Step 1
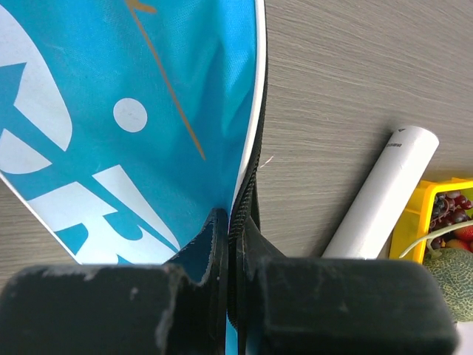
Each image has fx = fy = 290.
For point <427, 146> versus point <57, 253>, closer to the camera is point <57, 253>.
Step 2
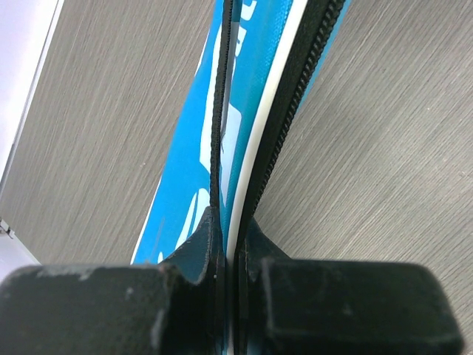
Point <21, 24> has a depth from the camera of 397 mm.
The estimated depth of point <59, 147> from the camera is 436 mm.
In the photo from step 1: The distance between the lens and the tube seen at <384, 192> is 411 mm.
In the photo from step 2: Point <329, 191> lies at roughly 293 mm from the camera.
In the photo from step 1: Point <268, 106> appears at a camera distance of 342 mm.
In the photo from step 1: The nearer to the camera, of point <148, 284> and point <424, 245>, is point <148, 284>.
